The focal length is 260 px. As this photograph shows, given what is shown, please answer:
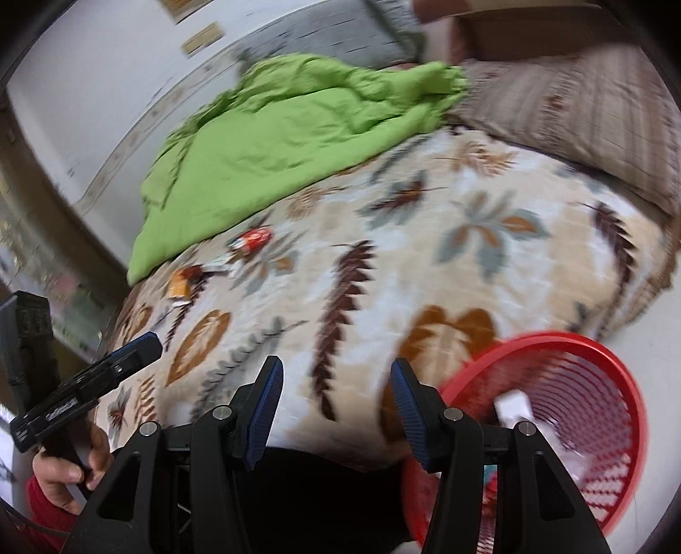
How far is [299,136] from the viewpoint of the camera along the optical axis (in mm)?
645

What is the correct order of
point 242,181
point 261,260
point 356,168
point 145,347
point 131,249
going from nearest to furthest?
point 145,347 < point 261,260 < point 356,168 < point 242,181 < point 131,249

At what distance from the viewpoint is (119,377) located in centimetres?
12.8

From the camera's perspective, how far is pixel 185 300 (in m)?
0.503

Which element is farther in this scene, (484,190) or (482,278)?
(484,190)

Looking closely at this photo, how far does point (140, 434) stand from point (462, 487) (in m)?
0.096

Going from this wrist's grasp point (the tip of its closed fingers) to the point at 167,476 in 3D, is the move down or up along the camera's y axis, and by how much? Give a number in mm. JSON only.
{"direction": "down", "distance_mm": 20}

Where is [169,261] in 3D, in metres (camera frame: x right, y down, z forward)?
(-0.563, -0.111, 0.747)

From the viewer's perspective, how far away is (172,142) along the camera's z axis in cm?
68.6

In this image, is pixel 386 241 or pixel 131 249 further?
pixel 131 249

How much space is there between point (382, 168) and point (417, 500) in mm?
564

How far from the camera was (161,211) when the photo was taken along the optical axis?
0.705 metres

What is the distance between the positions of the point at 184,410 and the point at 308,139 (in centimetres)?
70.9

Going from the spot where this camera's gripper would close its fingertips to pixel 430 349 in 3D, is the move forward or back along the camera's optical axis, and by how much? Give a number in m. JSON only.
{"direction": "forward", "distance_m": 0.096}

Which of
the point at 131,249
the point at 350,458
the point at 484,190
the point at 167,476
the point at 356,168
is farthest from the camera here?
the point at 131,249

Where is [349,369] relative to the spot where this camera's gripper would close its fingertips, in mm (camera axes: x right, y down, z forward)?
(12, 37, 119)

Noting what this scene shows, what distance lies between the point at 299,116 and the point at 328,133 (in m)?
0.110

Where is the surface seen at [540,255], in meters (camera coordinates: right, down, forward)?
(0.220, -0.042, 0.216)

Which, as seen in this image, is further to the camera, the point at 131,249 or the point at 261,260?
the point at 131,249

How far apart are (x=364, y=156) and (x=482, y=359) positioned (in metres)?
0.556

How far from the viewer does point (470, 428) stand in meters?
0.067

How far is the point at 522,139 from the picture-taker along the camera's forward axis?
0.337 m

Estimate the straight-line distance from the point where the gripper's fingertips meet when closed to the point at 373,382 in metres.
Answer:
0.118

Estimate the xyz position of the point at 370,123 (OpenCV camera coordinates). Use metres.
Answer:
(0.090, -0.453, 0.585)

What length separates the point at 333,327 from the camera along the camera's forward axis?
0.284 metres

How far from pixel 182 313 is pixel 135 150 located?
96.5 centimetres

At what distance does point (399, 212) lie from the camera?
0.380 m
